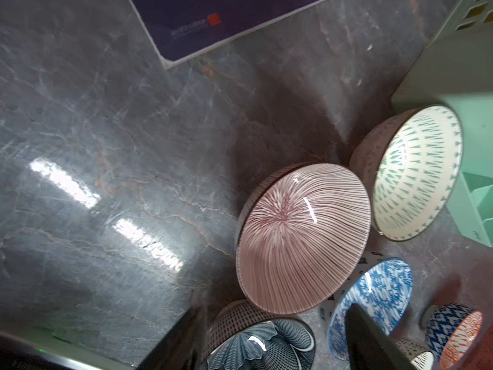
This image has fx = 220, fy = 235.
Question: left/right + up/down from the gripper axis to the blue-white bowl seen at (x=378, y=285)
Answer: Right 131 mm; down 133 mm.

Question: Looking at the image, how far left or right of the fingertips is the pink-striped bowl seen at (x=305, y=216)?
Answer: Right 30 mm.

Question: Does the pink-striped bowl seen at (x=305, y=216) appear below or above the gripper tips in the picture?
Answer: Above.

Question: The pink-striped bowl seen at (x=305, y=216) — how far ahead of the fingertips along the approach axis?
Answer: About 113 mm.

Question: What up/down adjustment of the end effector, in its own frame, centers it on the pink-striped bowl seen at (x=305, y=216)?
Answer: Down 25 mm.

